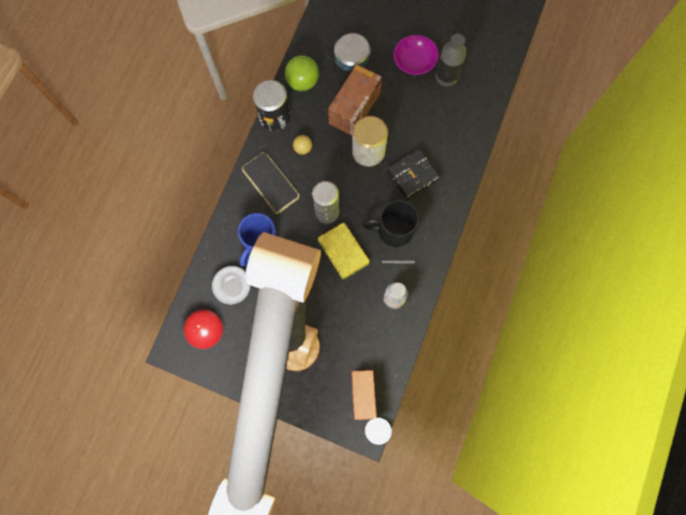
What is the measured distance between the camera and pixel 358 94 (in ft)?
4.456

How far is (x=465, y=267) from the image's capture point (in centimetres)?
217.5

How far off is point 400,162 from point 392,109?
146mm

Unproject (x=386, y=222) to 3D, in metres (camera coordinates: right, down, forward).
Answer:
(0.096, -0.078, 1.361)

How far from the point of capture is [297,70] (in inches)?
54.30

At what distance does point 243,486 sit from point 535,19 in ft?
4.090

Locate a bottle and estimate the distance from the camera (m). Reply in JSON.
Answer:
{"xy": [451, 61], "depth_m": 1.346}

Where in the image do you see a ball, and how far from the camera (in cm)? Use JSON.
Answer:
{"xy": [302, 144], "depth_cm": 136.7}

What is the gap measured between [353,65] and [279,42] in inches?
42.87

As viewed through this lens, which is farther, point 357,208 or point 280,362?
point 357,208

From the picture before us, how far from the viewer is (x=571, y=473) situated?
3.530 feet

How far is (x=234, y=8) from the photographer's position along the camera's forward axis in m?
1.912

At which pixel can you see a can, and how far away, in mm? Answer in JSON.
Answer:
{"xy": [271, 105], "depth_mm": 1316}

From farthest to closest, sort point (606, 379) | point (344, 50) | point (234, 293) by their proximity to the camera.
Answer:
point (344, 50)
point (234, 293)
point (606, 379)

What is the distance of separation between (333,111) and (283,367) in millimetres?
700

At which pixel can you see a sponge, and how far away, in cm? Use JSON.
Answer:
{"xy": [343, 251], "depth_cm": 131.8}

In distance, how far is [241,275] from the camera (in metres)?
1.323

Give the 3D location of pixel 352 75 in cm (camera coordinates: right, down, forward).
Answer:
(2.0, -41.1, 137.0)

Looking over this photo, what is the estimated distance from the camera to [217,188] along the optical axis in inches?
88.71

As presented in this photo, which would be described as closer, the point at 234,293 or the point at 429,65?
the point at 234,293

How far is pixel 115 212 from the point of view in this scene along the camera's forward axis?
7.323 ft
